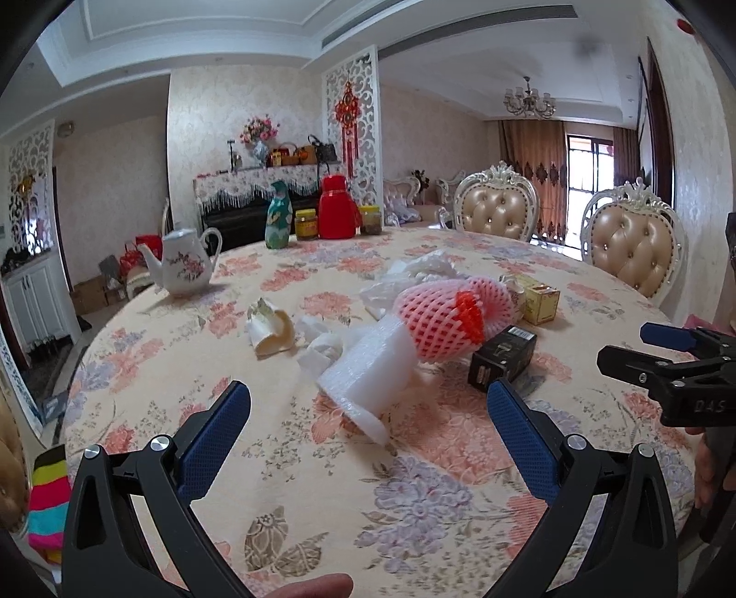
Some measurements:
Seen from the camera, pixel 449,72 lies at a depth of 2.8m.
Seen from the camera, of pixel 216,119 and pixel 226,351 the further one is pixel 216,119.
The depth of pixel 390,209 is 3.4m.
